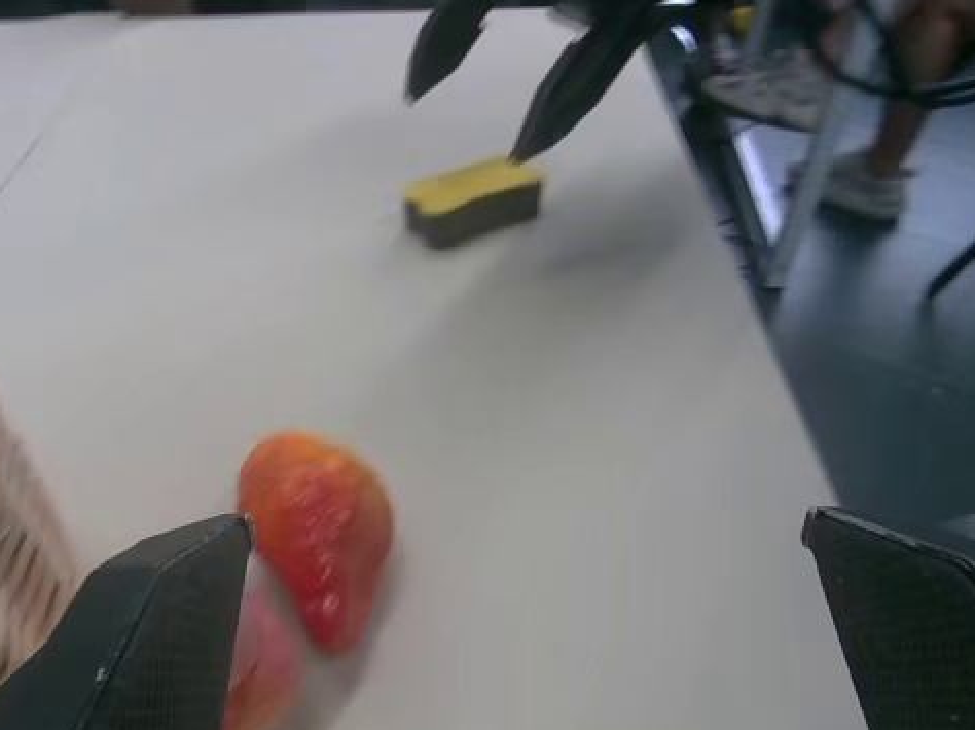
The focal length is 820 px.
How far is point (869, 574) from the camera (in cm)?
8.8
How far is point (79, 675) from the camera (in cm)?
6.4
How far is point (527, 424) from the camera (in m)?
0.321
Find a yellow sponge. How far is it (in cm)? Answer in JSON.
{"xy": [482, 198], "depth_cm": 39.4}
